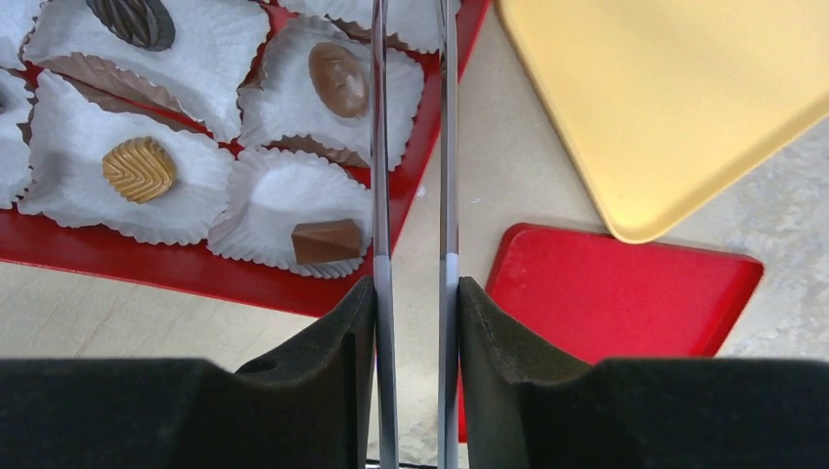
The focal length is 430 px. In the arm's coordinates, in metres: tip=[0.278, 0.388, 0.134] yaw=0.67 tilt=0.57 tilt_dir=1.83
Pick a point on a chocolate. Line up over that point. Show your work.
Chocolate: pixel (337, 77)
Going straight down, the gripper lands at: (375, 204)
Offset right in the image ≈ -0.017 m
Offset up in the image ≈ 0.067 m
Image right, in the arm's axes = (cos(yaw), sin(yaw)) = (cos(0.67), sin(0.67)) = (0.784, 0.621)
Image up, in the arm's axes = (-sin(yaw), cos(yaw)) = (-0.621, 0.784)
Move = offset right × image right + offset up × image up = -0.017 × (0.784, 0.621) + 0.067 × (-0.621, 0.784) = (-0.055, 0.042) m
New position = tip + move = (0.278, 0.388) + (-0.055, 0.042) = (0.223, 0.430) m
Length of the move = √((-0.055)² + 0.042²) = 0.069 m
Lined up already (within 0.02 m)? 0.069 ≥ 0.02, so no
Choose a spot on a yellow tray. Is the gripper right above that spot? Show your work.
Yellow tray: pixel (683, 82)
Going straight down, the gripper lands at: (375, 204)
Offset right in the image ≈ 0.202 m
Offset up in the image ≈ 0.065 m
Image right, in the arm's axes = (cos(yaw), sin(yaw)) = (cos(0.67), sin(0.67)) = (0.784, 0.621)
Image up, in the arm's axes = (-sin(yaw), cos(yaw)) = (-0.621, 0.784)
Move = offset right × image right + offset up × image up = 0.202 × (0.784, 0.621) + 0.065 × (-0.621, 0.784) = (0.118, 0.176) m
New position = tip + move = (0.278, 0.388) + (0.118, 0.176) = (0.396, 0.564) m
Length of the move = √(0.118² + 0.176²) = 0.212 m
Lined up (within 0.02 m)? 0.212 ≥ 0.02, so no
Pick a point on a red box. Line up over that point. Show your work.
Red box: pixel (90, 251)
Going straight down, the gripper lands at: (375, 204)
Offset right in the image ≈ -0.134 m
Offset up in the image ≈ -0.005 m
Image right, in the arm's axes = (cos(yaw), sin(yaw)) = (cos(0.67), sin(0.67)) = (0.784, 0.621)
Image up, in the arm's axes = (-sin(yaw), cos(yaw)) = (-0.621, 0.784)
Move = offset right × image right + offset up × image up = -0.134 × (0.784, 0.621) + (-0.005) × (-0.621, 0.784) = (-0.102, -0.087) m
New position = tip + move = (0.278, 0.388) + (-0.102, -0.087) = (0.176, 0.301) m
Length of the move = √((-0.102)² + (-0.087)²) = 0.134 m
Lined up already (within 0.02 m)? 0.134 ≥ 0.02, so no
